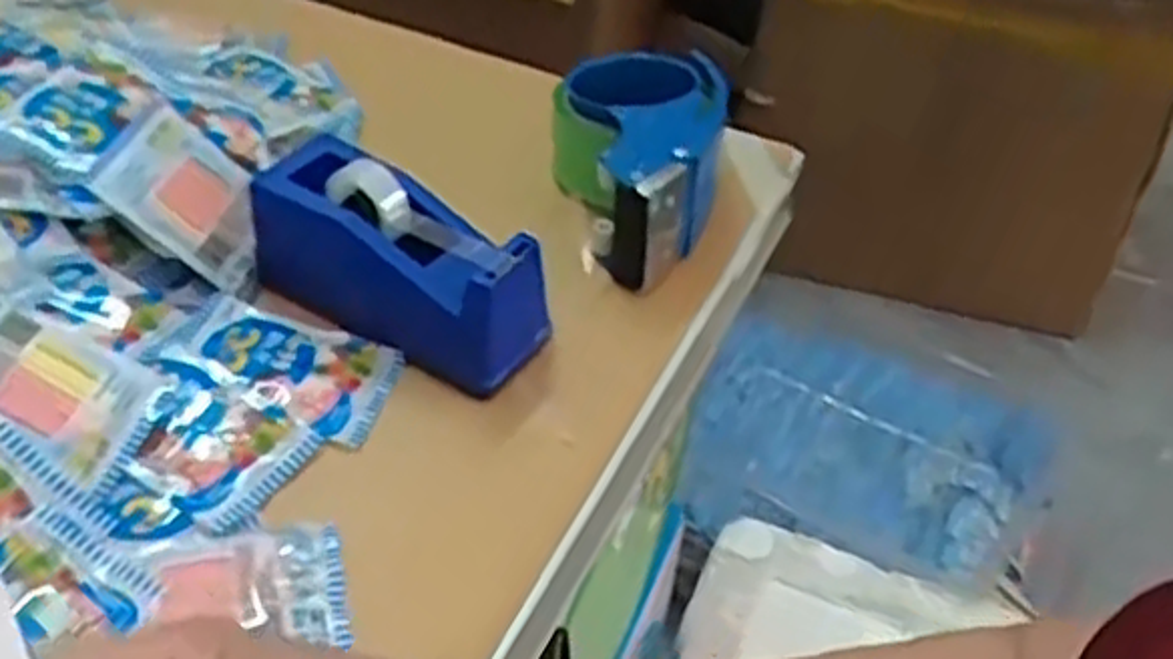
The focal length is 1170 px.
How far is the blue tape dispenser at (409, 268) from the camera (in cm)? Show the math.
Edge pixels: (250, 183), (549, 338)
Physical size ≈ 16.6 cm
Size in pixels = √((549 - 250)² + (338 - 183)²) = 337 px
Depth = focal length × physical size / size in pixels = 1170 × 16.6 / 337 = 57.6 cm
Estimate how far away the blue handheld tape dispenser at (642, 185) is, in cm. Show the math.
Edge pixels: (640, 51), (640, 292)
Physical size ≈ 13.4 cm
Size in pixels = 292 - 51 = 241 px
Depth = focal length × physical size / size in pixels = 1170 × 13.4 / 241 = 65.1 cm
